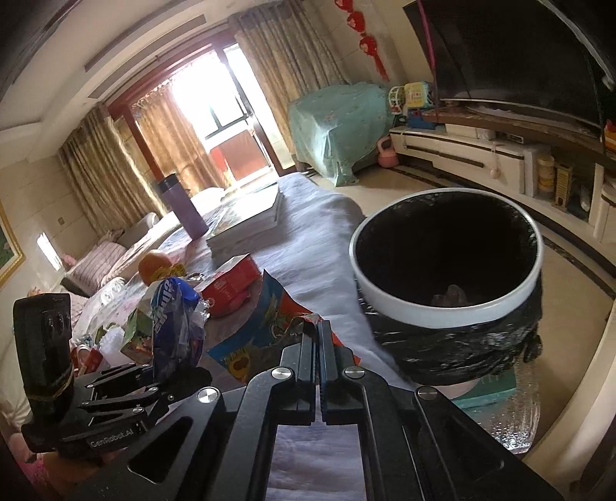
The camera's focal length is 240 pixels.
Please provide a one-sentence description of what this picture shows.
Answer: The picture shows a living room seen from behind a black gripper, which is holding a colourful wrapper over a cloth-covered surface with various items on it, beside a lined waste bin.
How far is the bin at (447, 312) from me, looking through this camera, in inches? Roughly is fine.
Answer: 5 inches.
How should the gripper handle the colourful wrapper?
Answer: It should pinch the wrapper firmly by an edge and keep hold of it until it is released.
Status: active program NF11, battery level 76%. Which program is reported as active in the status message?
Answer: Program NF11.
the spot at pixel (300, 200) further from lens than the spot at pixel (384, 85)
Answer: No.
